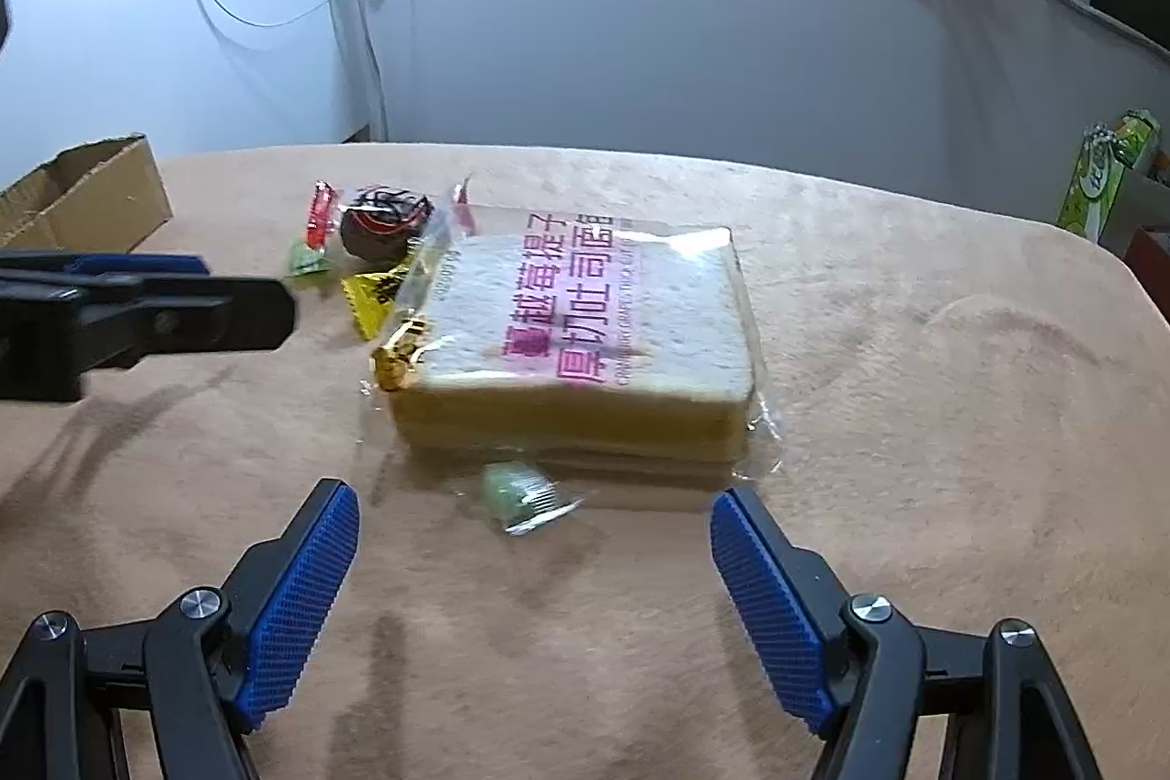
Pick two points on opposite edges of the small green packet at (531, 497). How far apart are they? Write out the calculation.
Real span ≈ 1.9 cm
Endpoints: (515, 462), (544, 525)
Span in the image = sqrt((544 - 515)^2 + (525 - 462)^2) = 69 px
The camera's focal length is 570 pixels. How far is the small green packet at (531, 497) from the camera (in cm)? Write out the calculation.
Depth = focal length * real span / span in the image = 570 * 1.9 / 69 = 15.7 cm
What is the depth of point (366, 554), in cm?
14.4
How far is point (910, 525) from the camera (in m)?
0.132
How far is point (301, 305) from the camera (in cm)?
24.0
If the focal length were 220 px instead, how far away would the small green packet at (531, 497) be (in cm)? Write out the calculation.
Depth = focal length * real span / span in the image = 220 * 1.9 / 69 = 6.1 cm
